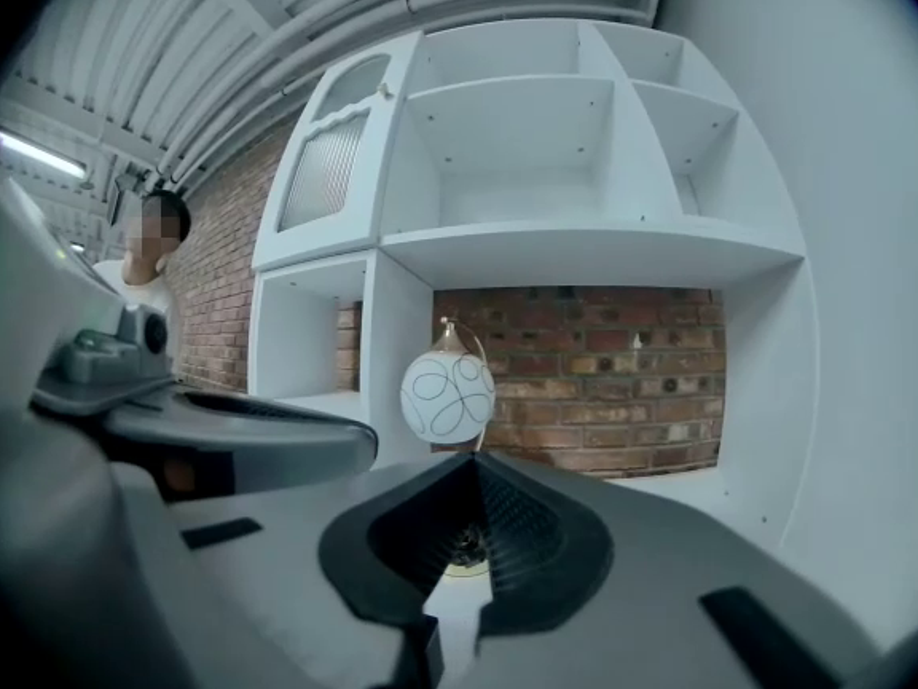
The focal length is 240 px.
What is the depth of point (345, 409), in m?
0.372
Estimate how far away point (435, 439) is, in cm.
28.1
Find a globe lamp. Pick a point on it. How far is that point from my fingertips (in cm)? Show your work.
Where the fingertips would meet: pixel (464, 448), depth ≈ 10.7 cm
Globe lamp: pixel (447, 397), depth ≈ 27.1 cm
Ahead = object depth - fingertip depth = 27.1 - 10.7 = 16.4 cm
Right of the fingertips ≈ -3.1 cm
Down from the fingertips ≈ 1.9 cm
Total distance = √(ahead² + right² + down²) = √(16.4² + (-3.1)² + 1.9²) = 16.8 cm
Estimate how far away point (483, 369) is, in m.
0.315
